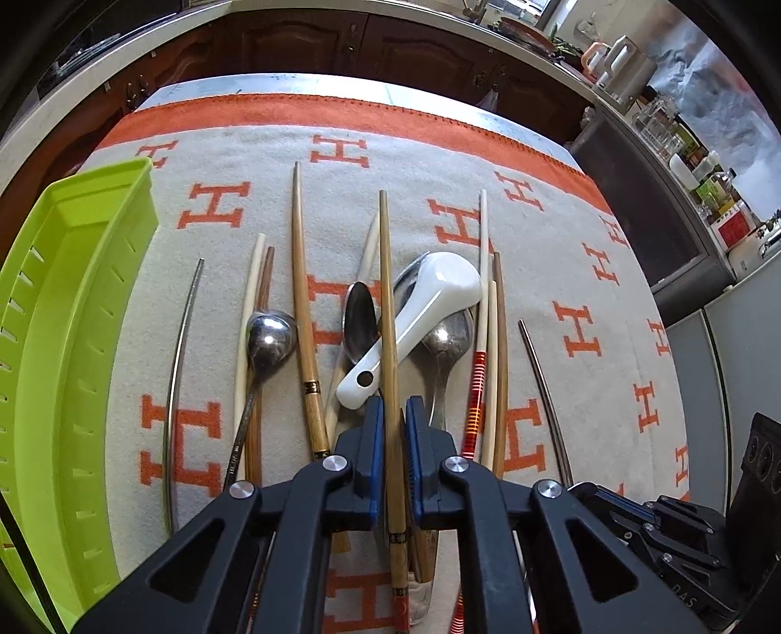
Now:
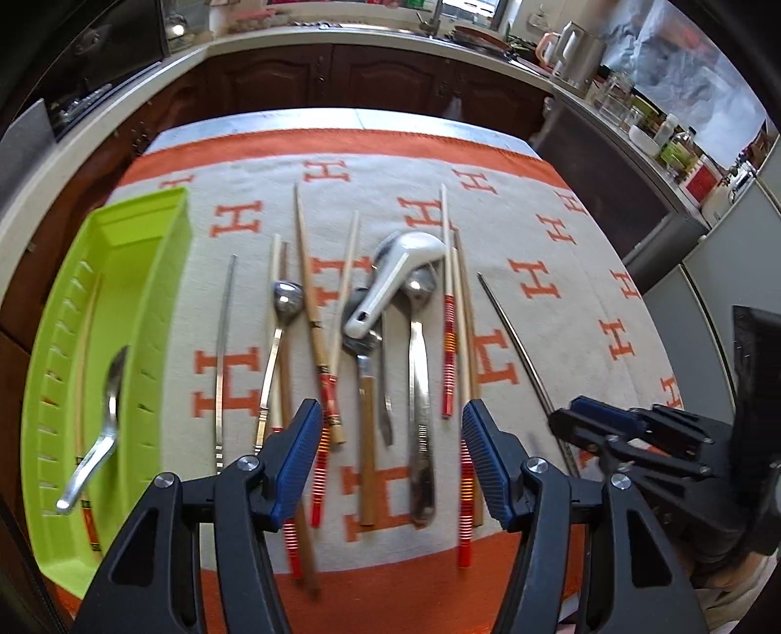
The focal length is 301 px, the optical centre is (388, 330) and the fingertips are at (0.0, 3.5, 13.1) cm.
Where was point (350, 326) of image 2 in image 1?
[344, 390]
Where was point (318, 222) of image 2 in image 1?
[319, 220]
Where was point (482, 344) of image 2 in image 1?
[514, 420]
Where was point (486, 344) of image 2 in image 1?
[518, 420]
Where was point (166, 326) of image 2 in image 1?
[106, 355]
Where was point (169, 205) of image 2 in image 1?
[128, 182]
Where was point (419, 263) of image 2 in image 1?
[454, 307]
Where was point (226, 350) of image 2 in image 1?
[179, 402]
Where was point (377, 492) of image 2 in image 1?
[361, 597]
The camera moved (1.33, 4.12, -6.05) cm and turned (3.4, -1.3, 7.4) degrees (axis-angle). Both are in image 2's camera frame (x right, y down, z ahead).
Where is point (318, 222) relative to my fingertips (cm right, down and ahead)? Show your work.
Match in image 1: (319, 220)
Lens distortion: too large to triangulate
Depth ≈ 24.3 cm
Right of the camera ≈ -6.1 cm
Down from the camera ≈ -9.4 cm
From the fingertips = (right, down, depth) - fingertips = (-6.1, -9.4, 24.3) - (0.0, 3.5, 13.1) = (-6.1, -12.9, 11.2) cm
If I closed now, would that point be between the fingertips? no
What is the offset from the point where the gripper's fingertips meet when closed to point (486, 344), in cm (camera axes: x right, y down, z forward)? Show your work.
Match in image 1: (518, 420)
Lens distortion: too large to triangulate
Depth ≈ 21.5 cm
Right of the camera ≈ 7.3 cm
Down from the camera ≈ 1.0 cm
From the fingertips = (right, down, depth) - fingertips = (7.3, 1.0, 21.5) - (0.0, 3.5, 13.1) = (7.3, -2.5, 8.4) cm
If I closed now, would that point be between the fingertips? no
